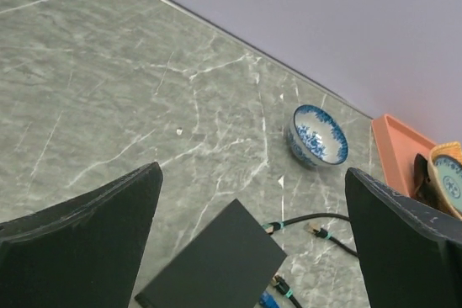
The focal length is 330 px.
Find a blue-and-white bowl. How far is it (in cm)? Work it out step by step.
Position in the image: (317, 140)
Opposite edges: (300, 106), (329, 165)
Size in the image = sqrt((329 - 300)**2 + (165 - 106)**2) = 66 px
True size ~ 11.4 cm
Depth = focal length * true size / size in the image = 330 * 11.4 / 66 = 57.0 cm
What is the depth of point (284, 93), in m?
0.662
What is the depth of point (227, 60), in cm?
61.5
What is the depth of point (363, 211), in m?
0.123
